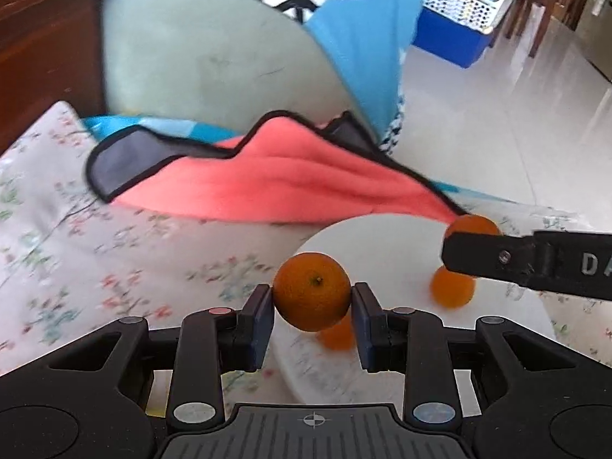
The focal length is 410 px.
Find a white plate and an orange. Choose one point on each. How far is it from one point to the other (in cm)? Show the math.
White plate: pixel (392, 252), depth: about 31.2 cm
Orange: pixel (310, 287), depth: about 14.0 cm
Difference in the image plane: about 6.2 cm
Depth difference = 31.2 - 14.0 = 17.2 cm
Straight-line distance = sqrt(difference in the image plane^2 + depth difference^2) = sqrt(6.2^2 + 17.2^2) = 18.3 cm
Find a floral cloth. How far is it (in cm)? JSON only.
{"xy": [33, 265], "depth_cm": 24.4}
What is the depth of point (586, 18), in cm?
295.1
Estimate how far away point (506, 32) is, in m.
2.372
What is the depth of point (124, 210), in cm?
30.3
